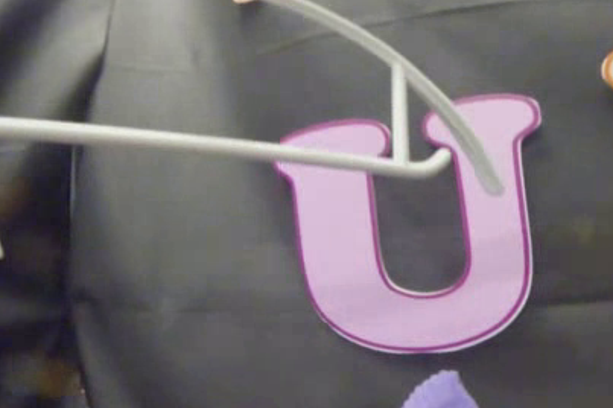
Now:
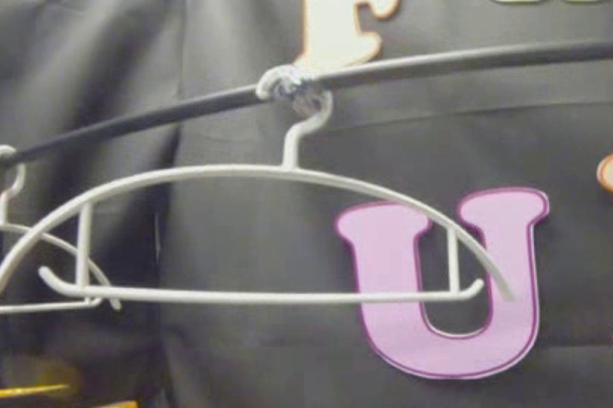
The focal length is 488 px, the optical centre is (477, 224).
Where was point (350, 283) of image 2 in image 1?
[289, 231]
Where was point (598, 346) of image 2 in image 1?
[610, 302]
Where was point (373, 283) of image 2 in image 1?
[317, 230]
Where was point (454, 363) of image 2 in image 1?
[422, 331]
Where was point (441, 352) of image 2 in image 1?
[406, 317]
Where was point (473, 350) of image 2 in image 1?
[448, 313]
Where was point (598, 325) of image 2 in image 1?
[610, 272]
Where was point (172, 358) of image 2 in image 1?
[82, 333]
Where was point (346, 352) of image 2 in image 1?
[282, 320]
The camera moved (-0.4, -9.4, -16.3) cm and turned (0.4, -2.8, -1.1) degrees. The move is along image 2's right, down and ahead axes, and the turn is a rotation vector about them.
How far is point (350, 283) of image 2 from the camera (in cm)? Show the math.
In image 1: (289, 231)
Lens distortion: too large to triangulate
Depth by eye ≈ 68.6 cm
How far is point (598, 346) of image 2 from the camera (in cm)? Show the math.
In image 1: (610, 302)
Lens distortion: too large to triangulate
Depth by eye ≈ 63.0 cm
